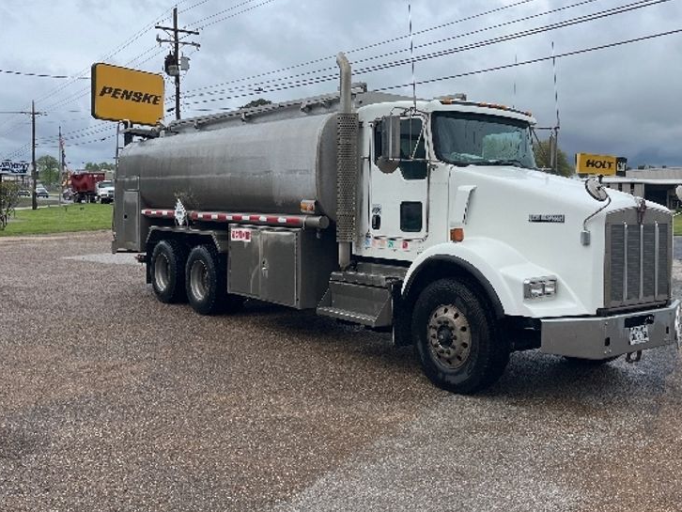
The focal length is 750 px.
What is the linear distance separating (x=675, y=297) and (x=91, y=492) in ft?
18.4

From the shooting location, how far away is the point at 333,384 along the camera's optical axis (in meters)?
7.43

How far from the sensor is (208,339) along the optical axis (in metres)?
9.67

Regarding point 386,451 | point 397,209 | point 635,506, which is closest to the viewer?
point 635,506

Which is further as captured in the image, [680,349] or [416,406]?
[680,349]

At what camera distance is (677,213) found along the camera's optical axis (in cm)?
750

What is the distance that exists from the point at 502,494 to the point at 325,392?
2.68 metres

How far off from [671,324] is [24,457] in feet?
18.3

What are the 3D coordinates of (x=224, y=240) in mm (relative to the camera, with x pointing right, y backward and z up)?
(-1684, -10966, 223)

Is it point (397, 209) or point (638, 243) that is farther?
point (397, 209)

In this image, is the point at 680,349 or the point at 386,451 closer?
the point at 386,451

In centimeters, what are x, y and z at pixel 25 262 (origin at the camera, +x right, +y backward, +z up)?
(-807, -1958, -16)

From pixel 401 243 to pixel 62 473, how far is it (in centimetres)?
417

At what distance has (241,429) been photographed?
5.98m

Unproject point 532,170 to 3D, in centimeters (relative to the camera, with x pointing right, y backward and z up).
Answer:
(203, -783, 91)

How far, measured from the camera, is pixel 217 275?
11.2 meters

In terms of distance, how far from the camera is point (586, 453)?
18.0ft

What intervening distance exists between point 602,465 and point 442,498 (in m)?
1.32

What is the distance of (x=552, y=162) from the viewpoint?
824 centimetres

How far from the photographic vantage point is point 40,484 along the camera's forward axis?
4901 millimetres

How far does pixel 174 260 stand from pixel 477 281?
6.73 meters

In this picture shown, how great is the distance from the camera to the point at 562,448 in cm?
558

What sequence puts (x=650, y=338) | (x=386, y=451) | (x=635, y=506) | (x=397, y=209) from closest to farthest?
1. (x=635, y=506)
2. (x=386, y=451)
3. (x=650, y=338)
4. (x=397, y=209)
